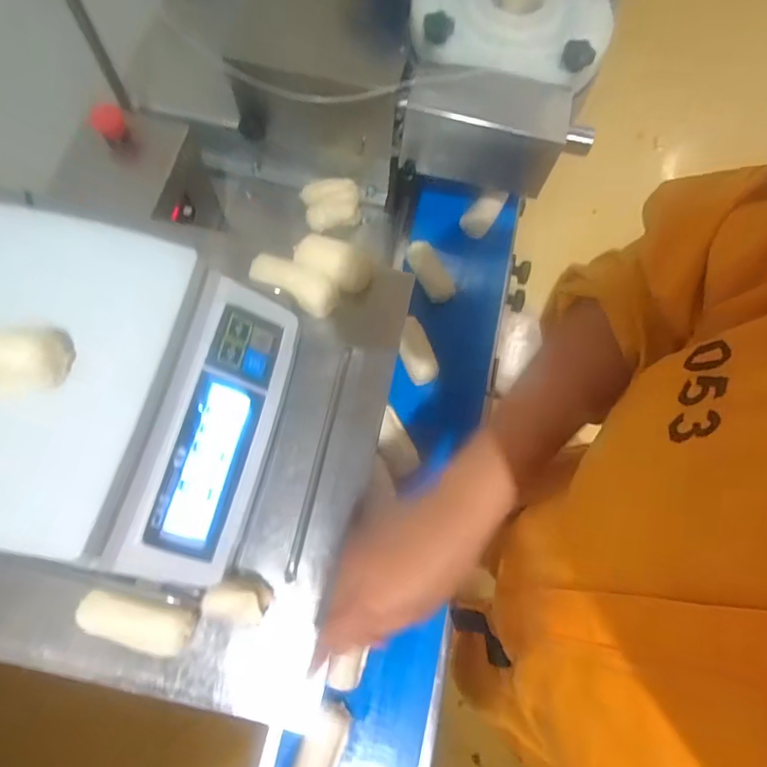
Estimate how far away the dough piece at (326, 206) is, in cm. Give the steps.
Edges: (299, 197), (361, 197)
Physical size ~ 9.6 cm
Size in the image = 361 - 299 = 62 px
Focal length ~ 510 px
Distance from the camera = focal length * physical size / size in the image = 510 * 9.6 / 62 = 79.0 cm
